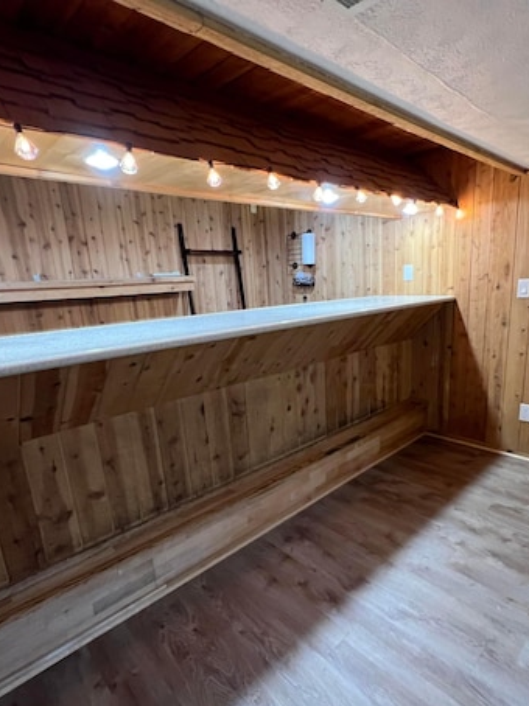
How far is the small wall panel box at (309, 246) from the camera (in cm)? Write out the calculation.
Edges: (308, 230), (308, 266)
Actual span ≈ 37.6 cm
Apparent span = 266 - 230 = 36 px
Focal length ≈ 400 px
Distance from the camera = focal length × actual span / apparent span = 400 × 37.6 / 36 = 417.8 cm
